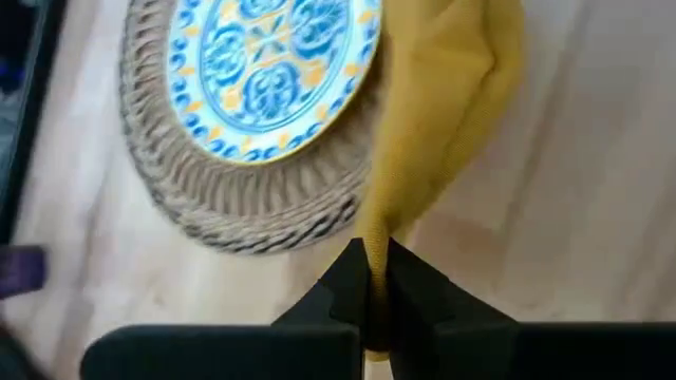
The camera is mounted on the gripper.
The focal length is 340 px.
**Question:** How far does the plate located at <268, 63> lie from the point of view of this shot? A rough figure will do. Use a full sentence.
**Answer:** Seen from the camera, the plate located at <268, 63> lies at a depth of 0.27 m.

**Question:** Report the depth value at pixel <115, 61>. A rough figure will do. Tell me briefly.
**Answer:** The scene depth at pixel <115, 61> is 0.39 m.

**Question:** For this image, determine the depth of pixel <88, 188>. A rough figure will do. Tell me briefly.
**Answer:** The camera is separated from pixel <88, 188> by 0.41 m.

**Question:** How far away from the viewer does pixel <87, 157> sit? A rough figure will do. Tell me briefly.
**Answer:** Looking through the camera, pixel <87, 157> is about 0.41 m away.

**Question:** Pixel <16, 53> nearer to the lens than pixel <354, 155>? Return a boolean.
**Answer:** false

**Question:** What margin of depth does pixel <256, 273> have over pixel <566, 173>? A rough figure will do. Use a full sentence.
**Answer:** The depth of pixel <256, 273> minus the depth of pixel <566, 173> comes out to 0.09 m.

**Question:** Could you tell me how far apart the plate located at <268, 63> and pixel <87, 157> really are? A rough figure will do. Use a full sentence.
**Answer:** From the plate located at <268, 63> to pixel <87, 157> it is 0.29 m.

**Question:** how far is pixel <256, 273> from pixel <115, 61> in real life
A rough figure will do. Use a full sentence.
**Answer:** Pixel <256, 273> lies at a distance from pixel <115, 61> of about 0.31 m.

